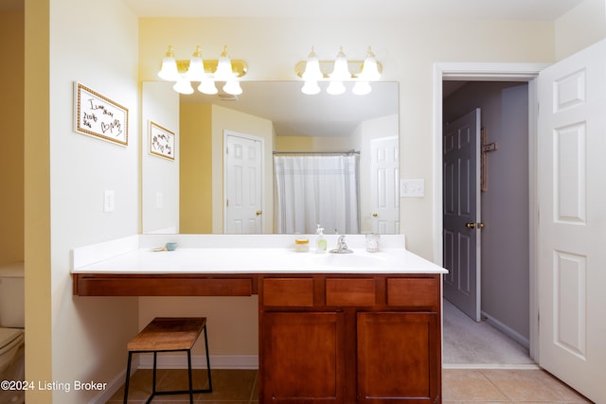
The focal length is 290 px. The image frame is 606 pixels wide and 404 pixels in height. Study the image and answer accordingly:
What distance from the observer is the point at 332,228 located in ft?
6.61

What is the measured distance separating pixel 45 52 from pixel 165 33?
2.90ft

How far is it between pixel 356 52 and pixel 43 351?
7.88 ft

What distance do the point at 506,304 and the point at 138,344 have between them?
279cm

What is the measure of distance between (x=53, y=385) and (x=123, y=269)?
1.87 ft

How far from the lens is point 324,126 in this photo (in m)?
2.02

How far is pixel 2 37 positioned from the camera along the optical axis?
6.13 ft

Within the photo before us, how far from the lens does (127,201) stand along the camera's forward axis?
1.87 meters

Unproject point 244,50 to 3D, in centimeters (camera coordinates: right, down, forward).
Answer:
(-40, -105, 201)

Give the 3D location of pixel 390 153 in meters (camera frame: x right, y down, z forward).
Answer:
(0.60, -0.33, 1.99)

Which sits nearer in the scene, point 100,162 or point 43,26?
point 43,26

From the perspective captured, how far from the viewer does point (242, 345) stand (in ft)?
6.67

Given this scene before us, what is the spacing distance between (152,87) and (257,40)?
2.60 ft

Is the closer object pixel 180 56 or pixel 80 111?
pixel 80 111

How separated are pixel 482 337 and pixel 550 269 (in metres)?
0.89

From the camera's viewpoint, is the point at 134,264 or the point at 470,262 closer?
the point at 134,264

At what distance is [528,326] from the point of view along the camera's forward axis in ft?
7.40

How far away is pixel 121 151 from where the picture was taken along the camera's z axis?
71.2 inches

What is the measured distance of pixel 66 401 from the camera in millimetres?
1385

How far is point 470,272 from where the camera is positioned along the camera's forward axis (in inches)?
111

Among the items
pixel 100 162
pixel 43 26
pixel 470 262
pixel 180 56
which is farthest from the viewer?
pixel 470 262

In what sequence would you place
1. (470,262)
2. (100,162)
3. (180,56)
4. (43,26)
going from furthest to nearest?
(470,262)
(180,56)
(100,162)
(43,26)

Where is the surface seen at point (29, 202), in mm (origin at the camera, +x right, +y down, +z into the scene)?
(-1222, 0, 1298)
